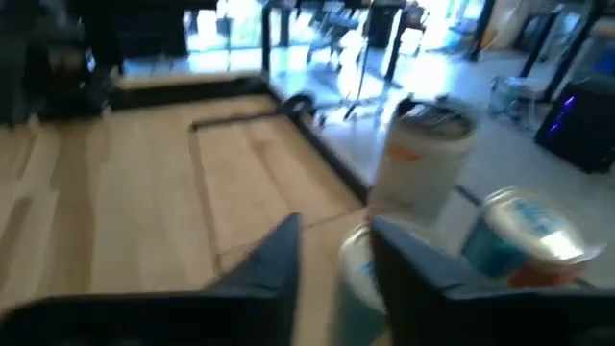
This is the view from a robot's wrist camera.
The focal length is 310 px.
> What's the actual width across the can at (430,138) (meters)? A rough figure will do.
0.05 m
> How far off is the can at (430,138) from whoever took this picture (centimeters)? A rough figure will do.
19 cm
